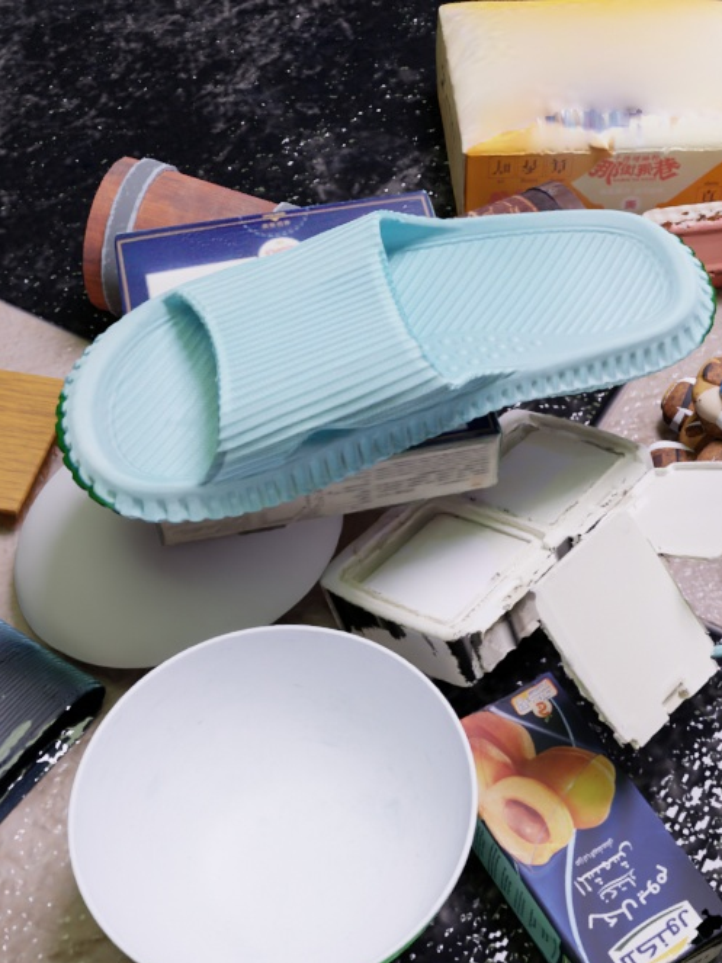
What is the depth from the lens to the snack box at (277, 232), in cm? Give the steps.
Opposite edges: (159, 526), (497, 465)
True size across the view ~ 14.9 cm
Apparent size = sqrt((497 - 159)**2 + (526 - 465)**2) = 343 px
Focal length ~ 1330 px
Distance = focal length * true size / apparent size = 1330 * 14.9 / 343 = 57.8 cm
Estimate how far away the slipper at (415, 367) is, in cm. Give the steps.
Opposite edges: (65, 463), (682, 242)
True size across the view ~ 25.8 cm
Apparent size = sqrt((682 - 65)**2 + (463 - 242)**2) = 655 px
Distance = focal length * true size / apparent size = 1330 * 25.8 / 655 = 52.4 cm
